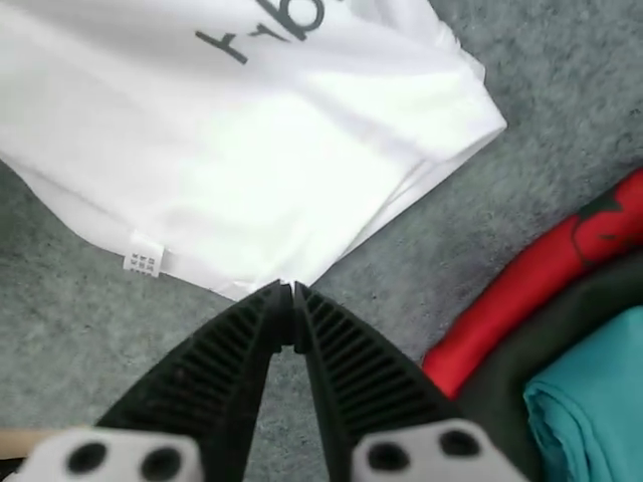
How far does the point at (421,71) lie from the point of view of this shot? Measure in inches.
6.7 in
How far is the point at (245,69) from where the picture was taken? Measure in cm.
17.3 cm
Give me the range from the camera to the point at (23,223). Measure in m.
0.198 m
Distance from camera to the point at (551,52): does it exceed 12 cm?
yes
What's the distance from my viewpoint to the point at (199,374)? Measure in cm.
9.4 cm
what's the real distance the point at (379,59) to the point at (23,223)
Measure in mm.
164 mm
